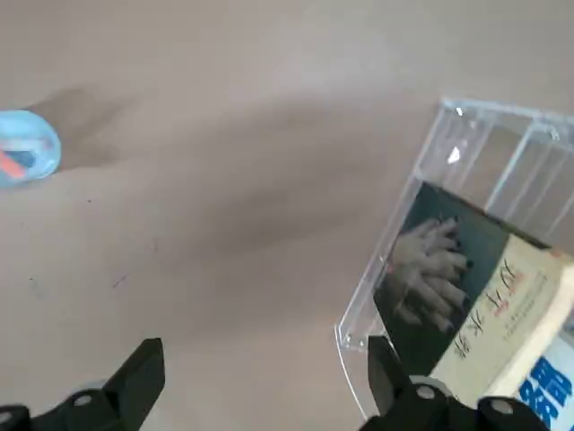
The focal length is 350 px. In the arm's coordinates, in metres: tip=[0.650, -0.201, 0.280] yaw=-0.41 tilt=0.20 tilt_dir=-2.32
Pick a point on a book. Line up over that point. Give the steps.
Book: at (517, 286)
Where the gripper would land: (297, 193)
Offset right in the image ≈ 0.158 m
Offset up in the image ≈ -0.017 m
Image right, in the arm's axes = (cos(yaw), sin(yaw)) = (cos(-0.41), sin(-0.41)) = (0.917, -0.399)
Image up, in the arm's axes = (-sin(yaw), cos(yaw)) = (0.399, 0.917)
Move = offset right × image right + offset up × image up = 0.158 × (0.917, -0.399) + (-0.017) × (0.399, 0.917) = (0.138, -0.079) m
New position = tip + move = (0.650, -0.201) + (0.138, -0.079) = (0.788, -0.280) m
Distance to move = √(0.138² + (-0.079)²) = 0.159 m
Lined up before moving (within 0.02 m)? 0.159 ≥ 0.02, so no
